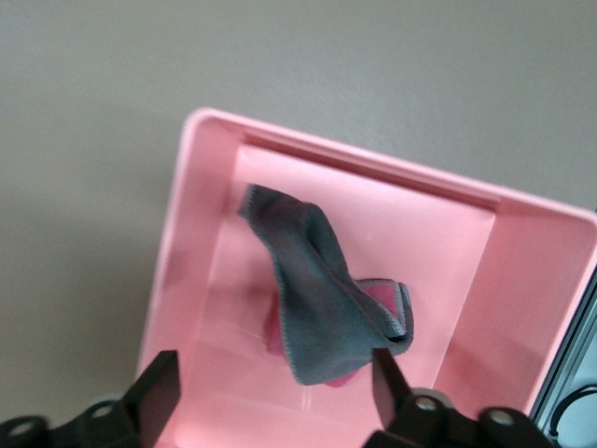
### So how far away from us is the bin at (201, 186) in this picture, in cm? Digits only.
23.8

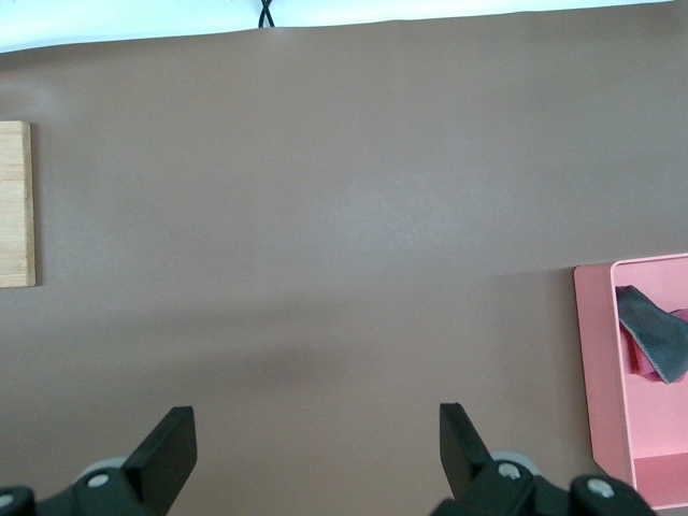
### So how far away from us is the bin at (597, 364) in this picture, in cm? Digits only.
58.8

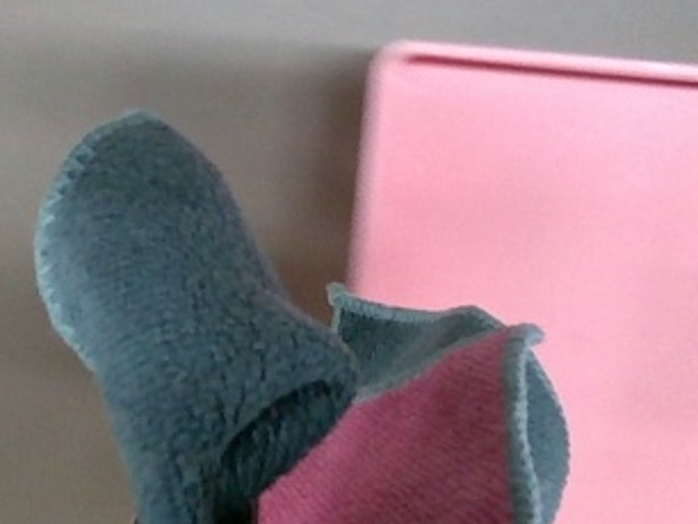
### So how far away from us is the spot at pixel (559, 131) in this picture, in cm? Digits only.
41.2

